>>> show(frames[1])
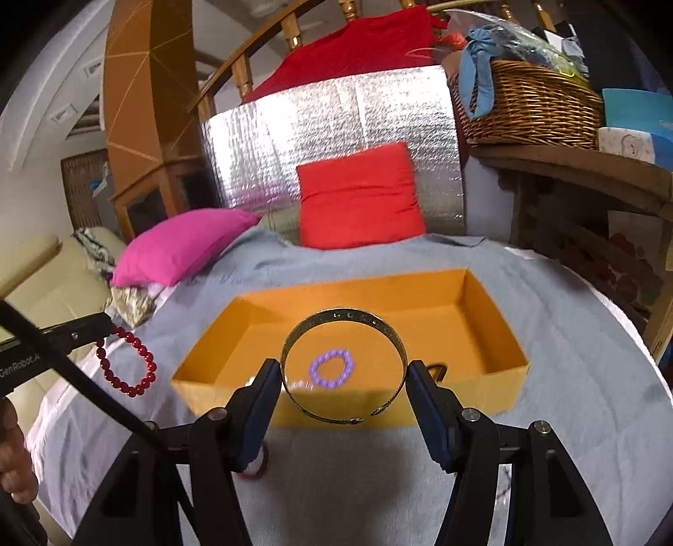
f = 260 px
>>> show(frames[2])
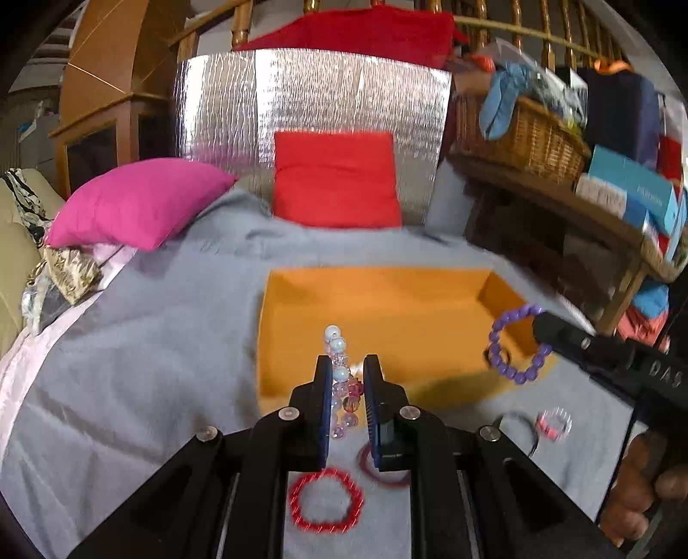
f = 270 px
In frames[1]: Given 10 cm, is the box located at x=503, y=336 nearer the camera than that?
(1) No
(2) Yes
1
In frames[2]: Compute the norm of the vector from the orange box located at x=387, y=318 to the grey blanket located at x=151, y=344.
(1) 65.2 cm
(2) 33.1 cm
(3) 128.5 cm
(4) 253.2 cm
2
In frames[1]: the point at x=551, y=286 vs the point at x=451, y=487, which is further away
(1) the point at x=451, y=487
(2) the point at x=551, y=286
2
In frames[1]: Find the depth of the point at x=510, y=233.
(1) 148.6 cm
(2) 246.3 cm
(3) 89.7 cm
3
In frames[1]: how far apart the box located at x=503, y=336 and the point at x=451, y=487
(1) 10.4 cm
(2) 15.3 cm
2
